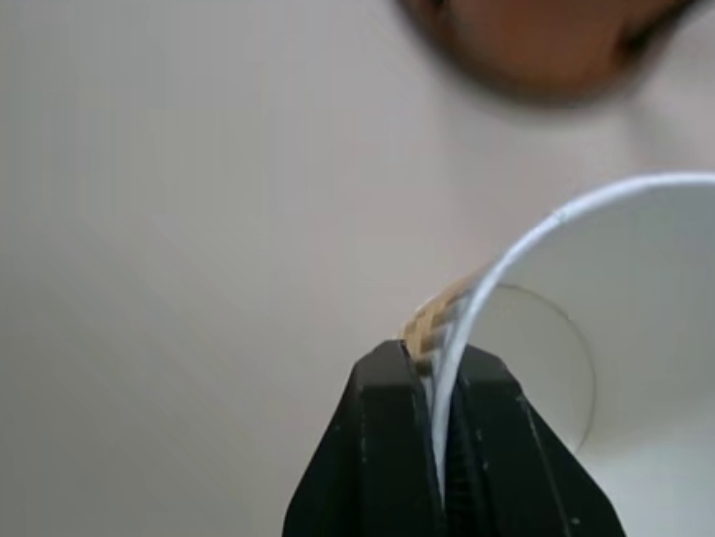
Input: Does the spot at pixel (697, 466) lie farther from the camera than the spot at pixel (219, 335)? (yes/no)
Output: no
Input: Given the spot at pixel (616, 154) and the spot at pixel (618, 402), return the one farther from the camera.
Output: the spot at pixel (616, 154)
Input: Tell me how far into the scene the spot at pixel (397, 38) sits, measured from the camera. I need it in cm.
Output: 20.1 cm
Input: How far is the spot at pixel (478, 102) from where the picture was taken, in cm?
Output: 20.5 cm
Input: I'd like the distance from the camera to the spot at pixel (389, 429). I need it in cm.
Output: 6.6 cm
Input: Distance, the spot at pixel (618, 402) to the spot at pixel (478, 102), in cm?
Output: 10.4 cm
